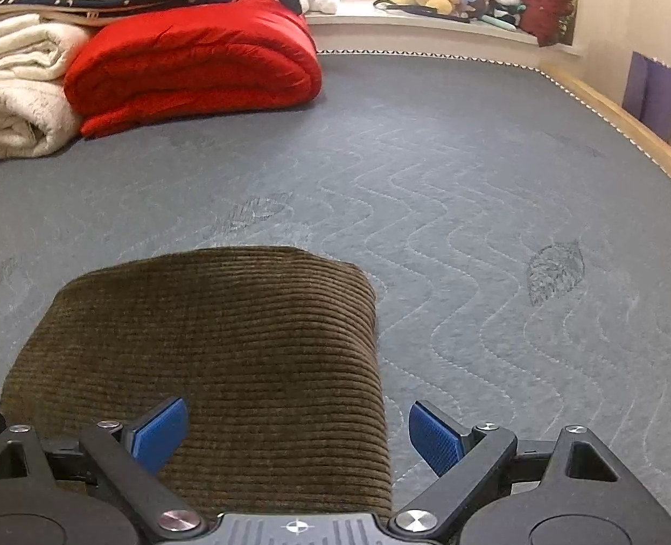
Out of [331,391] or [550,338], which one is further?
[550,338]

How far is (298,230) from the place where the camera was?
54.1 cm

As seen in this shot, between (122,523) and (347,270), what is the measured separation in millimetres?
328

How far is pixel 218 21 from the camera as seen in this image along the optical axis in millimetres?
730

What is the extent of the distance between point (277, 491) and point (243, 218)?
1.365ft

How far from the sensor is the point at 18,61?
0.693 meters

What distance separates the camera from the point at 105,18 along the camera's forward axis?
75.1 cm

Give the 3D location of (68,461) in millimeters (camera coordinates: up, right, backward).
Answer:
(-44, -62, -73)

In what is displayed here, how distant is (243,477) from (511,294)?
0.354 meters

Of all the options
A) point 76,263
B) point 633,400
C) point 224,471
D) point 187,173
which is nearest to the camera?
point 224,471

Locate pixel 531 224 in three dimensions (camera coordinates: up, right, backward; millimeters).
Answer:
(76, 294, -559)

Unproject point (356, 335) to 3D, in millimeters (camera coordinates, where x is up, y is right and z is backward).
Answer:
(-49, 17, -316)

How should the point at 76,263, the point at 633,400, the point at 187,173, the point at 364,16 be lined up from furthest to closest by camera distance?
1. the point at 364,16
2. the point at 187,173
3. the point at 76,263
4. the point at 633,400

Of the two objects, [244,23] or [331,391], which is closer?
[331,391]

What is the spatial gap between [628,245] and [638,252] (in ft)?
0.067

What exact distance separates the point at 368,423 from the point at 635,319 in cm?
39.4

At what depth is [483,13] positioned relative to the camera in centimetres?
130.8

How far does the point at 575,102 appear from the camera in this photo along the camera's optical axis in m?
1.083

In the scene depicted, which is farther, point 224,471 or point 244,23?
point 244,23

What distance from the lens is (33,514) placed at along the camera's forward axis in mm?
44

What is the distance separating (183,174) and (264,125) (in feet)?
0.744

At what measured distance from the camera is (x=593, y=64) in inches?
48.52

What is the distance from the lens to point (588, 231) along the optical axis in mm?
555
